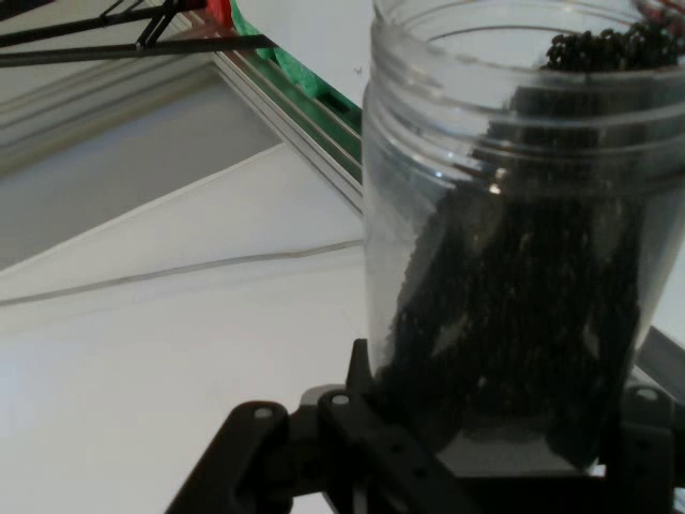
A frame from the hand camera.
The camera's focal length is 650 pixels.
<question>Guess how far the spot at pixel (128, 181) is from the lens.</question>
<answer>~940 millimetres</answer>
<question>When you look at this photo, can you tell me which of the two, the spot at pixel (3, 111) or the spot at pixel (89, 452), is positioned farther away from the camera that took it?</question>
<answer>the spot at pixel (3, 111)</answer>
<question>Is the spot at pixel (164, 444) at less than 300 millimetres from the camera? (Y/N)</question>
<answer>N</answer>
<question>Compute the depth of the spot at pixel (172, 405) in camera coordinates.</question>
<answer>~652 millimetres</answer>
